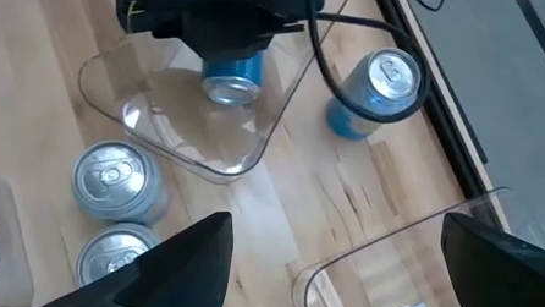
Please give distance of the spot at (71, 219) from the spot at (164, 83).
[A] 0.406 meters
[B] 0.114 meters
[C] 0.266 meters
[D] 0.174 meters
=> D
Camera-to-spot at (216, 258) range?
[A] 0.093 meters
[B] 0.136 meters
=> A
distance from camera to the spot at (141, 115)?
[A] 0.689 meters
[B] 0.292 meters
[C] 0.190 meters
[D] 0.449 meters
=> D
